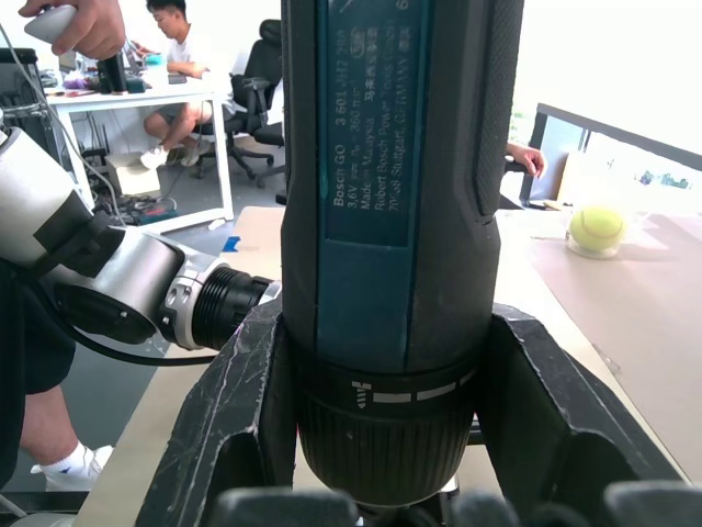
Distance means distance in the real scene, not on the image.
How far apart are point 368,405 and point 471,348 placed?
20 millimetres

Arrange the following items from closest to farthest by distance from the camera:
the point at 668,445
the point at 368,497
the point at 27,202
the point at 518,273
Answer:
the point at 368,497 → the point at 27,202 → the point at 668,445 → the point at 518,273

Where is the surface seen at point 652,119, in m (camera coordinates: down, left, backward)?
(-0.316, -0.688, -0.964)

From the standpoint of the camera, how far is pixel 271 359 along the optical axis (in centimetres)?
6.8

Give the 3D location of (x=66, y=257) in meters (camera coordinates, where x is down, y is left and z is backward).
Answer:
(0.000, 0.173, -0.261)

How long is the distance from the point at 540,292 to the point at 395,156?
18.42 inches

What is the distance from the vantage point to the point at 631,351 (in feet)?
1.29

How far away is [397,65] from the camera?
5.7 centimetres

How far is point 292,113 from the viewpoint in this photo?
0.07 metres

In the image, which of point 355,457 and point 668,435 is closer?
point 355,457

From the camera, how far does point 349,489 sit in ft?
0.28

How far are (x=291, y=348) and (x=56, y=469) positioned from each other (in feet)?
3.92

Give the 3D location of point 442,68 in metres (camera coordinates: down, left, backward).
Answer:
(-0.025, -0.012, -0.057)

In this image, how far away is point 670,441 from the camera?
30.9cm

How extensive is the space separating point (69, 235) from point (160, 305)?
0.226ft

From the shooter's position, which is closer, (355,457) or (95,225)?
(355,457)

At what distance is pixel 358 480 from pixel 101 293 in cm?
23.7

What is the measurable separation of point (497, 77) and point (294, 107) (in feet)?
0.10

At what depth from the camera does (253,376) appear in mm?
64

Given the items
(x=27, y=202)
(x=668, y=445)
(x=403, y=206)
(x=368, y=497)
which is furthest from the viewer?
(x=668, y=445)

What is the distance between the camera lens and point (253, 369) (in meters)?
0.07

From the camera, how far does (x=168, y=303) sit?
0.28 metres
